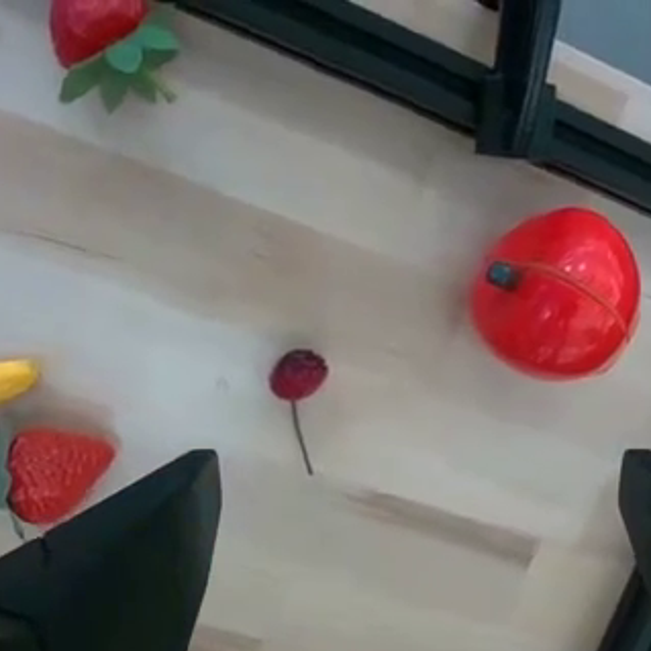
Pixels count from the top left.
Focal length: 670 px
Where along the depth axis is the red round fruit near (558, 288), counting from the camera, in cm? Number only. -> 21.4
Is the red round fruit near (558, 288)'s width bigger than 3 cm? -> Yes
